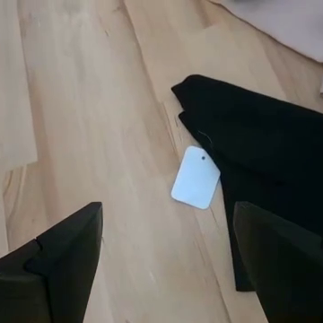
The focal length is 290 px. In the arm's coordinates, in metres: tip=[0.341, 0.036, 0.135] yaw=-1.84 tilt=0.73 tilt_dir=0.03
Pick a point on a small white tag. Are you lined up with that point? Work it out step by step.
Small white tag: at (196, 178)
Where the gripper would land if lowered vertically: (203, 242)
Gap right in the picture ≈ -0.004 m
Gap up in the picture ≈ 0.056 m
Picture right, in the arm's axes = (cos(yaw), sin(yaw)) = (cos(-1.84), sin(-1.84)) = (-0.266, -0.964)
Picture up, in the arm's axes = (-sin(yaw), cos(yaw)) = (0.964, -0.266)
Move = gap right * picture right + gap up * picture up = -0.004 * (-0.266, -0.964) + 0.056 * (0.964, -0.266) = (0.055, -0.011) m
Target = tip + move = (0.341, 0.036) + (0.055, -0.011) = (0.396, 0.025) m
Length of the move = sqrt(0.055^2 + (-0.011)^2) = 0.056 m
Lined up (within 0.02 m)? 0.056 >= 0.02, so no
